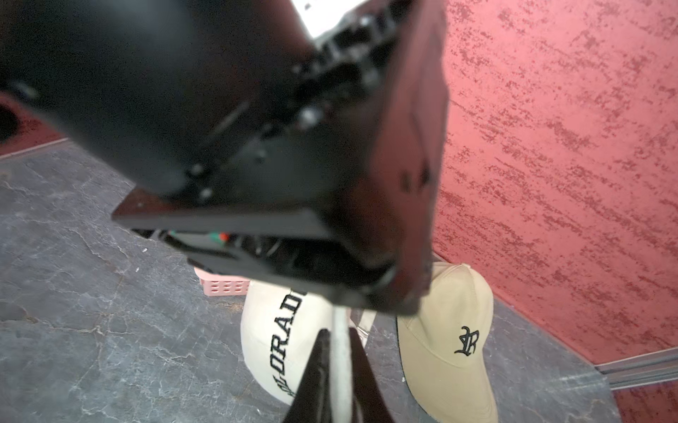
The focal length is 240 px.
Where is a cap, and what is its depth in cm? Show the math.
Position in the image: (443, 335)
Edges: (399, 345), (484, 342)
Size in pixels = √((484 − 399)² + (345 − 342)²) = 85 px
Actual size ≈ 13.7 cm
Depth = focal length × actual size / size in pixels = 240 × 13.7 / 85 = 38.7 cm
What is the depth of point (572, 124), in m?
0.373
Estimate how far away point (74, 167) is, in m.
0.383
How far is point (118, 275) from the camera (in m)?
0.315
